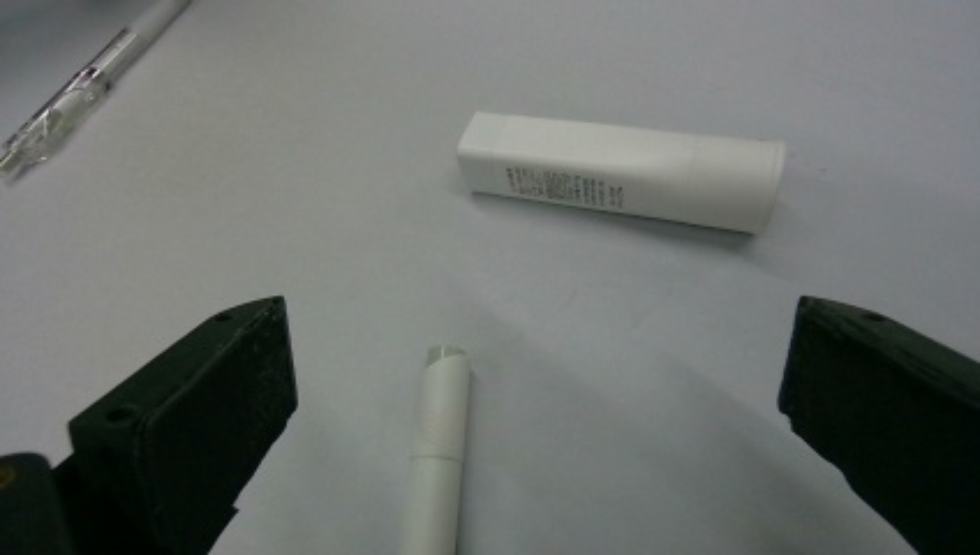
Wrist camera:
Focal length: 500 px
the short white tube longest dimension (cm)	8.7
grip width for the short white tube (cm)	2.4
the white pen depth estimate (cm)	11.9
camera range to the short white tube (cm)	13.5
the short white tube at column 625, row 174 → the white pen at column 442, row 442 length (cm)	8.4
